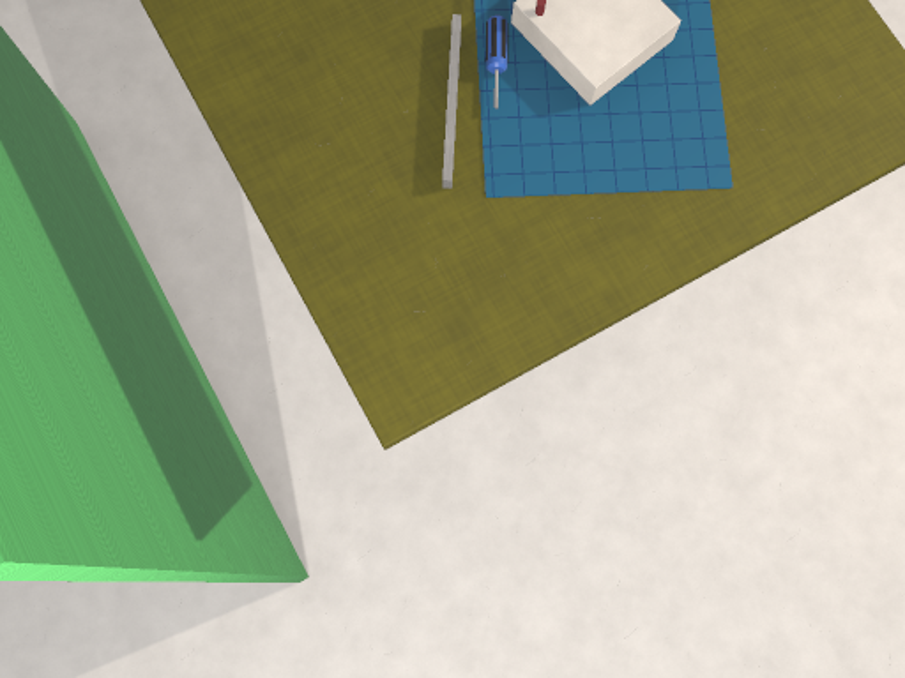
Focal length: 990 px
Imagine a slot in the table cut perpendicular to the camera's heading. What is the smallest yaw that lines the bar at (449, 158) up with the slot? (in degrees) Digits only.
87

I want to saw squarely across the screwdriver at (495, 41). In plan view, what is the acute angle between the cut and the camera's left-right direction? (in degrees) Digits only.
2

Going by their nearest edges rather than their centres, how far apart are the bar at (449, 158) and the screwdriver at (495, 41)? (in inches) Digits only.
1

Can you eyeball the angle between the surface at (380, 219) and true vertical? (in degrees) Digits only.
90

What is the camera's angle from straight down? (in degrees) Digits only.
14

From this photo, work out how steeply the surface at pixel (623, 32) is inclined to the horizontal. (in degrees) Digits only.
0

